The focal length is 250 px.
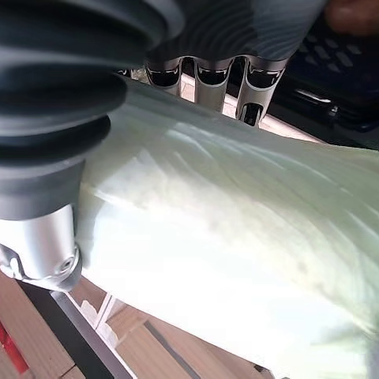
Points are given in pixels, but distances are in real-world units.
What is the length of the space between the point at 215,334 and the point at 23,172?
86 millimetres

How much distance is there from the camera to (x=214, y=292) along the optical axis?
0.288ft

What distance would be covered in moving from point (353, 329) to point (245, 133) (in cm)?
7.8

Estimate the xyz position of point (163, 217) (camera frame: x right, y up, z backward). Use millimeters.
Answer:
(-9, -9, -83)

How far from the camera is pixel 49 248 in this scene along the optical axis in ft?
0.24

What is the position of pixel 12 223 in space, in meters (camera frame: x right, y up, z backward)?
(-0.045, -0.009, -0.064)

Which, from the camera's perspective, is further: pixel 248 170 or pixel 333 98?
pixel 333 98

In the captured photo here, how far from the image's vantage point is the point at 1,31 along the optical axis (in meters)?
0.04

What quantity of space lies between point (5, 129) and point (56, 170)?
1.4 cm

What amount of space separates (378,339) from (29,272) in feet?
0.36

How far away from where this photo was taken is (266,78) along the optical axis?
0.12 meters

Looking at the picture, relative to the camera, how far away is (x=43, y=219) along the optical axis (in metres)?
0.07

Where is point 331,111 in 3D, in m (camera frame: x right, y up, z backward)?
(0.167, 0.092, -0.299)

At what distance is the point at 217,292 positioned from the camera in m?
0.09

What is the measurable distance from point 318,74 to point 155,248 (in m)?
0.35

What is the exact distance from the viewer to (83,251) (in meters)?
0.10

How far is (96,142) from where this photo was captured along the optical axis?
0.06m

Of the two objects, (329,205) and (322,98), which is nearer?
(329,205)

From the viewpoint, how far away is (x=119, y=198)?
84 mm

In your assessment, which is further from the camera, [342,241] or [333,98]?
[333,98]
